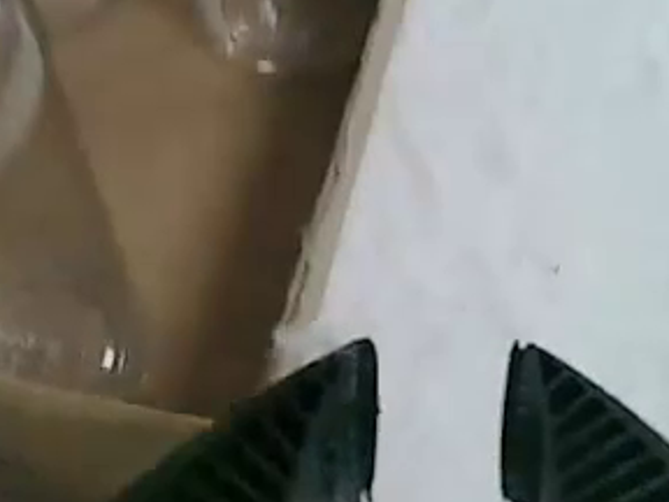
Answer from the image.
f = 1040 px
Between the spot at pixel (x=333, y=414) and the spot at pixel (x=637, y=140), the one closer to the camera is the spot at pixel (x=333, y=414).
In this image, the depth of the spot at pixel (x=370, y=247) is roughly 9.2in.
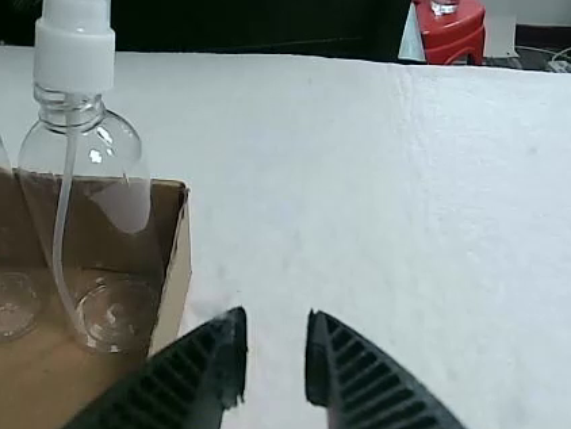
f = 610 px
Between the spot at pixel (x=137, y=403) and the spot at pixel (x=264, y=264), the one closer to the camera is the spot at pixel (x=137, y=403).
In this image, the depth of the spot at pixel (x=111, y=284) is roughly 11.3in.
